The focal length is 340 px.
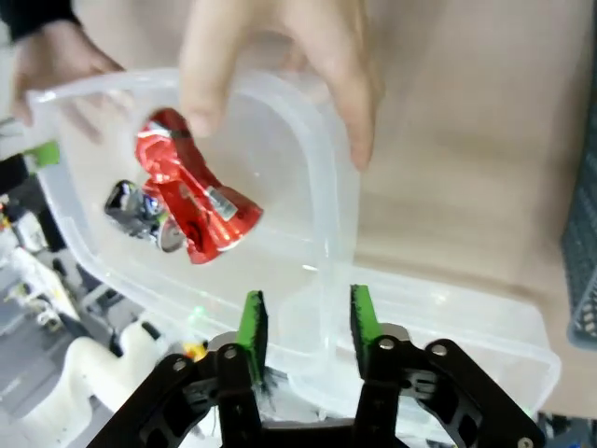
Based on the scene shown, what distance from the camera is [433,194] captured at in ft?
1.09

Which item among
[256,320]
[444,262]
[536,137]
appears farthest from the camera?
[444,262]

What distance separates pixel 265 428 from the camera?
0.08m

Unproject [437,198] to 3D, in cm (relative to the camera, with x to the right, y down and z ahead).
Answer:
(13.9, -3.4, 33.3)

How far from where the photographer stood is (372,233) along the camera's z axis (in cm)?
38.9

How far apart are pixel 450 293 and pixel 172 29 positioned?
0.48m

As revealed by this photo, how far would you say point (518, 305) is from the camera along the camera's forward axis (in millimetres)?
334

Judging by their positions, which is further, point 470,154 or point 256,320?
point 470,154

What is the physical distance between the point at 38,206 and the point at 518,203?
4.603 feet

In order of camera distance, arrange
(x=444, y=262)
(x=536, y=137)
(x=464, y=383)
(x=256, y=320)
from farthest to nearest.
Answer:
(x=444, y=262), (x=536, y=137), (x=256, y=320), (x=464, y=383)

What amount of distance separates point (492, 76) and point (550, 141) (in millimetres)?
82

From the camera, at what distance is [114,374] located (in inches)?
24.63

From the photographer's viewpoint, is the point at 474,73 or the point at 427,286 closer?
the point at 474,73

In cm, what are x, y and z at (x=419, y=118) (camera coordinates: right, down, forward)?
(11.2, -10.8, 30.1)

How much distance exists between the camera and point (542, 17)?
0.638ft

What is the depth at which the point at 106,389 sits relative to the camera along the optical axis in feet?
1.97

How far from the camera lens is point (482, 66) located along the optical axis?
248 mm

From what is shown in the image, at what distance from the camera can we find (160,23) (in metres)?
0.36

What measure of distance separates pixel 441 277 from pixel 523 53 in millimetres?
261

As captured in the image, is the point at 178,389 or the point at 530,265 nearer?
the point at 178,389

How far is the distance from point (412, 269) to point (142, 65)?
1.487 feet

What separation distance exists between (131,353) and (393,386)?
0.75m

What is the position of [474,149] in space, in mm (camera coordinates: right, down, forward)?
(164, -77, 290)
